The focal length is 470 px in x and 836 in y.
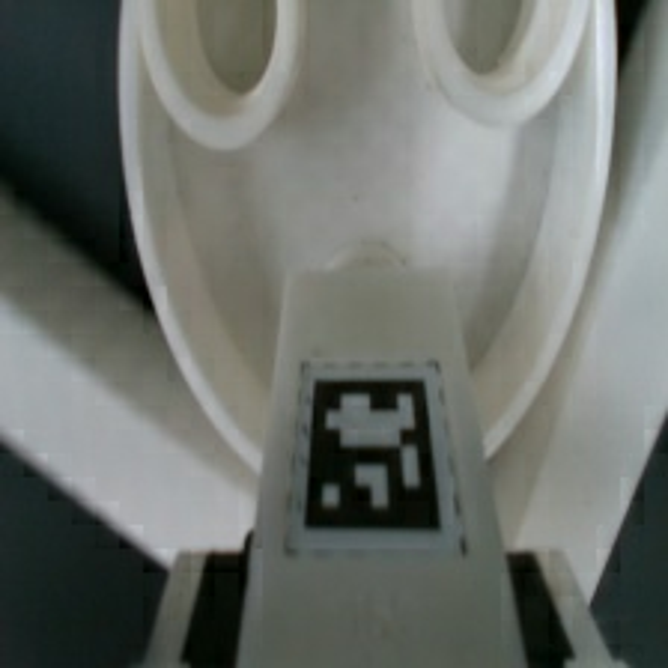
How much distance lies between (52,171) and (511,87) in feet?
0.426

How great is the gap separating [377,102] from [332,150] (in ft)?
0.045

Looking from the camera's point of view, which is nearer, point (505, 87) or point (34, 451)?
point (505, 87)

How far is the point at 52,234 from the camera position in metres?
0.145

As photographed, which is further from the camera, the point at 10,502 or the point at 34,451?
the point at 10,502

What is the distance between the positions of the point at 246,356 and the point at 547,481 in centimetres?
7.2

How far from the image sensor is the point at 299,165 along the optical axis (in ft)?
0.366

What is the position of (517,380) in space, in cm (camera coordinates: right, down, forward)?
(4.0, 0.6, 10.5)

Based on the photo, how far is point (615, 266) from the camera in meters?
0.099

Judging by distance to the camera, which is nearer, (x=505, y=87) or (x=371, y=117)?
(x=505, y=87)

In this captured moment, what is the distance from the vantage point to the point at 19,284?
4.97 inches

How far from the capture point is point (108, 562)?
0.538 ft

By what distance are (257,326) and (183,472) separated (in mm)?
30

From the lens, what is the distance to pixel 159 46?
0.085 metres

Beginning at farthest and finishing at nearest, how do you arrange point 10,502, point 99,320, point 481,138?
point 10,502 → point 99,320 → point 481,138

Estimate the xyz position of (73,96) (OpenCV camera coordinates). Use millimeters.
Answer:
(-77, -38, 137)

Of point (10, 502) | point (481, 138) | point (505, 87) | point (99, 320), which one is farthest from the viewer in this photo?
point (10, 502)

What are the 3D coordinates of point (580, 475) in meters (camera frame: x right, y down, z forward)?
(0.055, 0.019, 0.108)

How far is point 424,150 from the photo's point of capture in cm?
11.0

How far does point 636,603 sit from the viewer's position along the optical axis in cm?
14.3

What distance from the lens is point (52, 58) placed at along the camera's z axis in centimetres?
13.6

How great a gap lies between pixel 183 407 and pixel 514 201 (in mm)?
88

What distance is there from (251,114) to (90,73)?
0.075m
